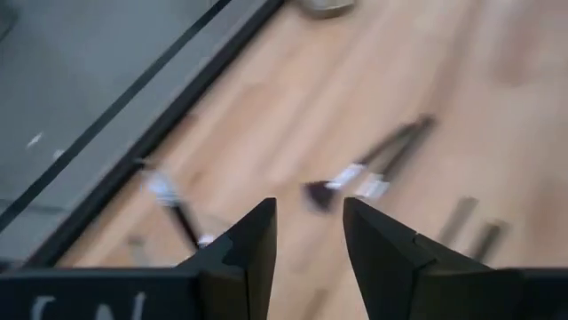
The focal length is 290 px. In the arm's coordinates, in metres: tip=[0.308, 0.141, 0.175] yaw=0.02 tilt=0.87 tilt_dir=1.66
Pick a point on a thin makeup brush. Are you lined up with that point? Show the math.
Thin makeup brush: at (322, 190)
Where the gripper would land if lowered straight down: (314, 280)
Gap right in the picture ~ 0.013 m
Gap up in the picture ~ 0.090 m
Picture right, in the arm's axes = (cos(yaw), sin(yaw)) = (cos(0.02), sin(0.02)) = (1.000, 0.020)
Picture up, in the arm's axes = (-sin(yaw), cos(yaw)) = (-0.020, 1.000)
Move = gap right * picture right + gap up * picture up = 0.013 * (1.000, 0.020) + 0.090 * (-0.020, 1.000) = (0.011, 0.090) m
New position = tip + move = (0.308, 0.141) + (0.011, 0.090) = (0.319, 0.231) m
Length of the move = sqrt(0.011**2 + 0.090**2) = 0.091 m
Lined up (within 0.02 m)? 0.091 >= 0.02, so no
